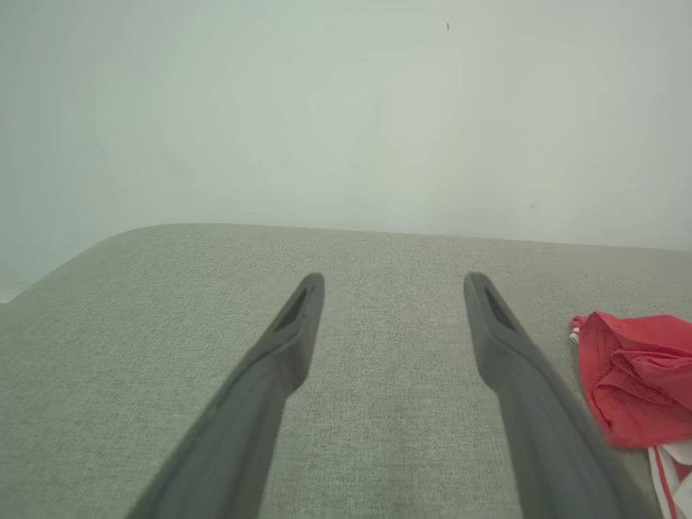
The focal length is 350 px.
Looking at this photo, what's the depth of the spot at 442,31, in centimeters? The camera is 48.3 centimeters from the spot at 442,31.
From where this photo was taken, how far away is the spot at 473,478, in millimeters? Its depth is about 169 millimeters.
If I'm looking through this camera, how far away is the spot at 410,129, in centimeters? About 54.6 centimeters.
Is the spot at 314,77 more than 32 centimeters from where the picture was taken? yes
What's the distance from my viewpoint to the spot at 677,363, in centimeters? About 17.5 centimeters.
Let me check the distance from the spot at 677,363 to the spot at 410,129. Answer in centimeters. Just about 46.6 centimeters.
